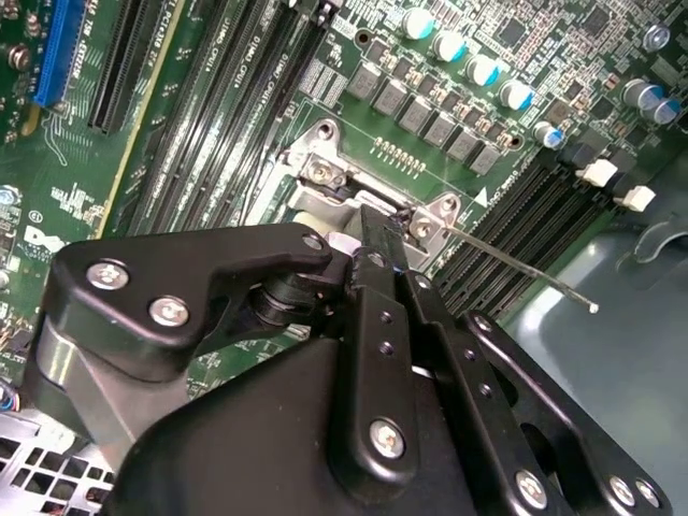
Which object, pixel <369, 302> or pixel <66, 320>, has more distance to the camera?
Pixel <369, 302>
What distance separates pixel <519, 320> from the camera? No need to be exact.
20cm
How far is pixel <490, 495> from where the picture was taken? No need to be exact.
6cm
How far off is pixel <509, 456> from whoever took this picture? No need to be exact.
7cm
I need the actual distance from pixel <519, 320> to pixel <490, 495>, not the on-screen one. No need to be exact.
14cm
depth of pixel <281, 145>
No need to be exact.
15cm
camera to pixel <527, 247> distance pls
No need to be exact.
18cm
